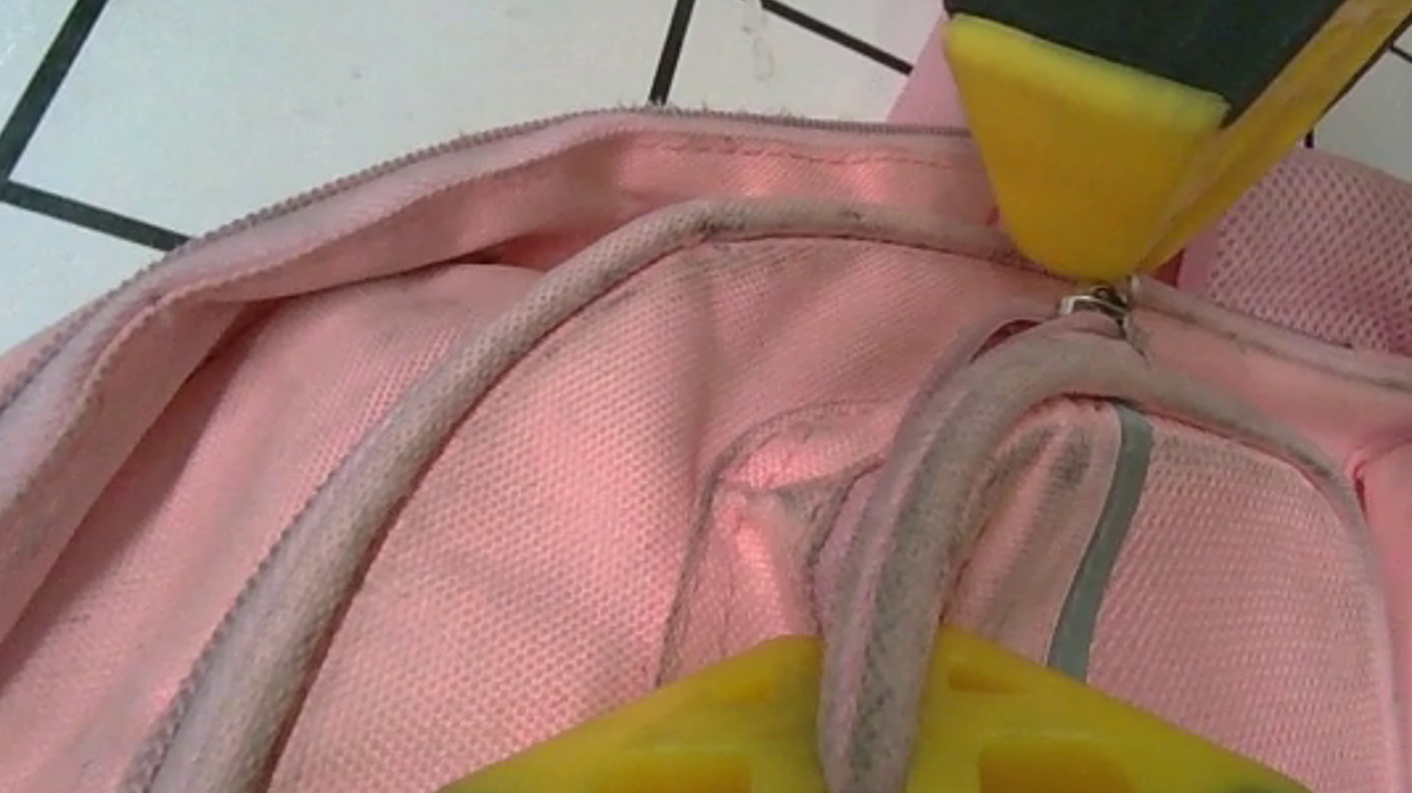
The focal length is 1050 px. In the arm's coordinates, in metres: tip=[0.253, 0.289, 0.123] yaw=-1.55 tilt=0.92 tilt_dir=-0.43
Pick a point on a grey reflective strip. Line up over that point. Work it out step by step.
Grey reflective strip: at (1074, 633)
Going straight down, the gripper lands at: (543, 685)
Offset right in the image ≈ 0.037 m
Offset up in the image ≈ 0.005 m
Image right, in the arm's axes = (cos(yaw), sin(yaw)) = (cos(-1.55), sin(-1.55)) = (0.021, -1.000)
Image up, in the arm's axes = (-sin(yaw), cos(yaw)) = (1.000, 0.021)
Move = offset right × image right + offset up × image up = 0.037 × (0.021, -1.000) + 0.005 × (1.000, 0.021) = (0.006, -0.037) m
Target = tip + move = (0.253, 0.289) + (0.006, -0.037) = (0.259, 0.252) m
Length of the move = √(0.006² + (-0.037)²) = 0.037 m
Lined up before moving (within 0.02 m)? 0.037 ≥ 0.02, so no
